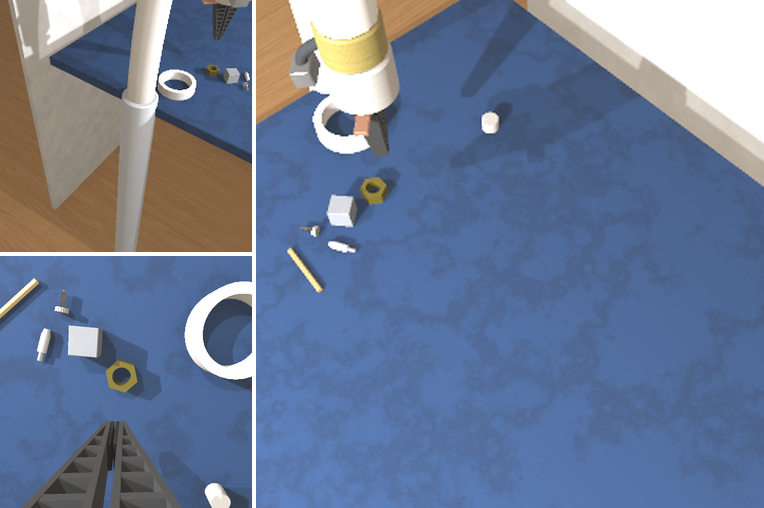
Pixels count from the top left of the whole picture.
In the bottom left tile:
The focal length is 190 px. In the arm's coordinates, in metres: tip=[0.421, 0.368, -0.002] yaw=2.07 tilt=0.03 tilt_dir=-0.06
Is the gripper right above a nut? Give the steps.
Nut: at (118, 383)
Spot straight below the gripper: (121, 393)
Offset right in the image ≈ -0.004 m
Offset up in the image ≈ 0.014 m
Image right, in the arm's axes = (cos(yaw), sin(yaw)) = (cos(2.07), sin(2.07)) = (-0.479, 0.878)
Image up, in the arm's axes = (-sin(yaw), cos(yaw)) = (-0.878, -0.479)
Move = offset right × image right + offset up × image up = -0.004 × (-0.479, 0.878) + 0.014 × (-0.878, -0.479) = (-0.010, -0.010) m
New position = tip + move = (0.421, 0.368) + (-0.010, -0.010) = (0.411, 0.358) m
Distance to move = √((-0.010)² + (-0.010)²) = 0.014 m
Lined up (within 0.02 m)? 0.014 < 0.02, so yes
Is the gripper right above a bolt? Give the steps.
Bolt: at (63, 304)
Spot straight below the gripper: (121, 393)
Offset right in the image ≈ -0.061 m
Offset up in the image ≈ 0.103 m
Image right, in the arm's axes = (cos(yaw), sin(yaw)) = (cos(2.07), sin(2.07)) = (-0.479, 0.878)
Image up, in the arm's axes = (-sin(yaw), cos(yaw)) = (-0.878, -0.479)
Move = offset right × image right + offset up × image up = -0.061 × (-0.479, 0.878) + 0.103 × (-0.878, -0.479) = (-0.061, -0.103) m
New position = tip + move = (0.421, 0.368) + (-0.061, -0.103) = (0.360, 0.265) m
Distance to move = √((-0.061)² + (-0.103)²) = 0.120 m
Lined up (within 0.02 m)? 0.120 ≥ 0.02, so no
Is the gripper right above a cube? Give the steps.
Cube: at (84, 341)
Spot straight below the gripper: (121, 393)
Offset right in the image ≈ -0.035 m
Offset up in the image ≈ 0.063 m
Image right, in the arm's axes = (cos(yaw), sin(yaw)) = (cos(2.07), sin(2.07)) = (-0.479, 0.878)
Image up, in the arm's axes = (-sin(yaw), cos(yaw)) = (-0.878, -0.479)
Move = offset right × image right + offset up × image up = -0.035 × (-0.479, 0.878) + 0.063 × (-0.878, -0.479) = (-0.039, -0.061) m
New position = tip + move = (0.421, 0.368) + (-0.039, -0.061) = (0.382, 0.307) m
Distance to move = √((-0.039)² + (-0.061)²) = 0.072 m
Lined up (within 0.02 m)? 0.072 ≥ 0.02, so no
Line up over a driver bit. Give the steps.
Driver bit: at (11, 303)
Spot straight below the gripper: (121, 393)
Offset right in the image ≈ -0.118 m
Offset up in the image ≈ 0.104 m
Image right, in the arm's axes = (cos(yaw), sin(yaw)) = (cos(2.07), sin(2.07)) = (-0.479, 0.878)
Image up, in the arm's axes = (-sin(yaw), cos(yaw)) = (-0.878, -0.479)
Move = offset right × image right + offset up × image up = -0.118 × (-0.479, 0.878) + 0.104 × (-0.878, -0.479) = (-0.035, -0.153) m
New position = tip + move = (0.421, 0.368) + (-0.035, -0.153) = (0.386, 0.215) m
Distance to move = √((-0.035)² + (-0.153)²) = 0.157 m
Lined up before moving (within 0.02 m)? 0.157 ≥ 0.02, so no
